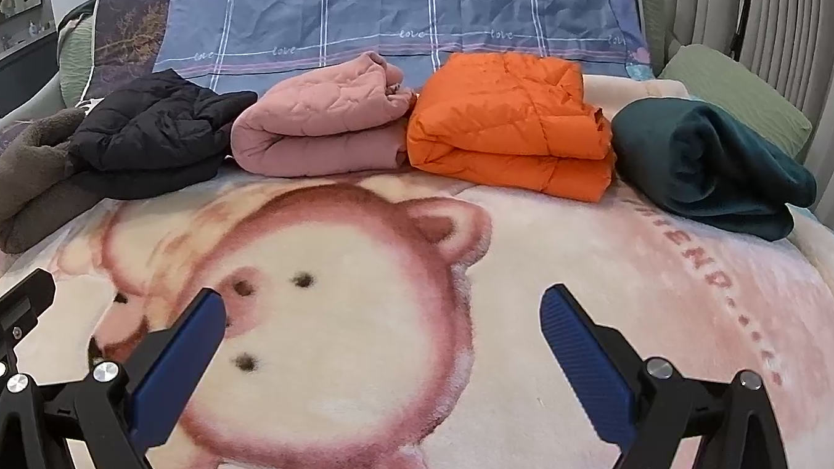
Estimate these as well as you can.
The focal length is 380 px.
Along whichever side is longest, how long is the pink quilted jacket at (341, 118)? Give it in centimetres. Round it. 21
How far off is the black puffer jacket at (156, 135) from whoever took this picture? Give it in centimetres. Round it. 39
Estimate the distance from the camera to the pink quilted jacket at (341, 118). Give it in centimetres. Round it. 43
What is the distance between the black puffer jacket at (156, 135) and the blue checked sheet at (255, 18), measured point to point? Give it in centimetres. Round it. 77
